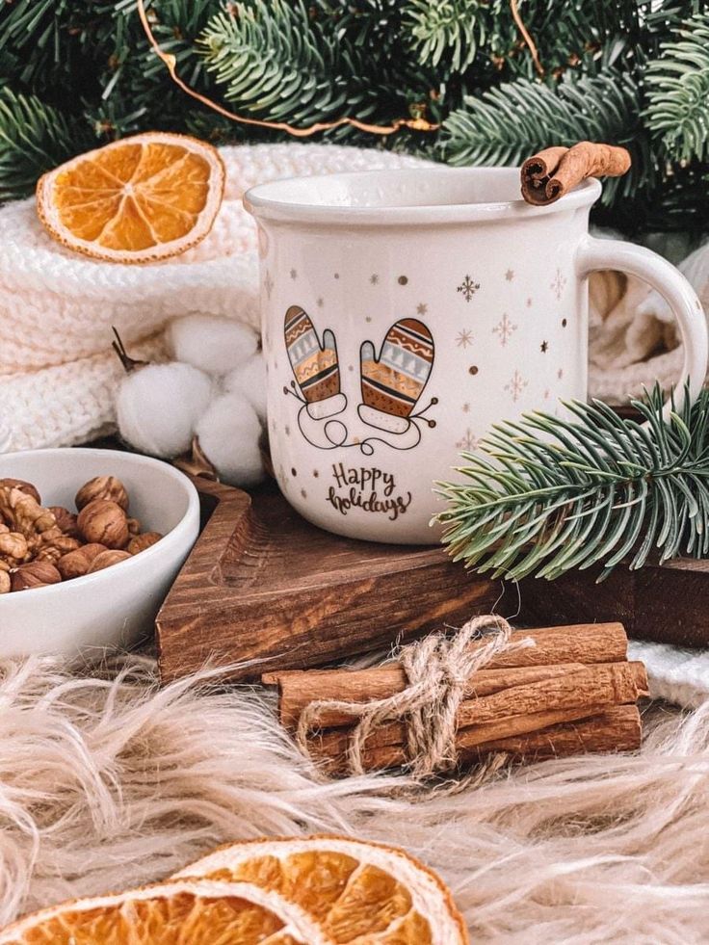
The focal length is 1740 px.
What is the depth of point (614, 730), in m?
0.392
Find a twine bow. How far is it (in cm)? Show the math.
Position in the image: (421, 696)
Edge pixels: (305, 752), (510, 631)
Size in the image = √((510 - 305)² + (752 - 631)²) = 238 px
Real size ≈ 5.3 cm
Depth = focal length × real size / size in the image = 1740 × 5.3 / 238 = 38.7 cm
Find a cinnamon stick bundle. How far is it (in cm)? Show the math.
Position in the image: (491, 704)
Edge pixels: (280, 719), (644, 687)
Size in the image = √((644 - 280)² + (719 - 687)²) = 365 px
Real size ≈ 8.2 cm
Depth = focal length × real size / size in the image = 1740 × 8.2 / 365 = 39.1 cm
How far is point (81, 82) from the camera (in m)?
0.561
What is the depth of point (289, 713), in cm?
39.2
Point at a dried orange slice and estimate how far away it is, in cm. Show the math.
Position in the image: (345, 888)
Edge pixels: (209, 853), (463, 923)
Size in the image = √((463 - 209)² + (923 - 853)²) = 263 px
Real size ≈ 5.2 cm
Depth = focal length × real size / size in the image = 1740 × 5.2 / 263 = 34.4 cm
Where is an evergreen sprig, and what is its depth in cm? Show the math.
Position in the image: (545, 121)
Edge pixels: (443, 131), (638, 114)
Size in the image = √((638 - 443)² + (131 - 114)²) = 196 px
Real size ≈ 5.6 cm
Depth = focal length × real size / size in the image = 1740 × 5.6 / 196 = 49.7 cm
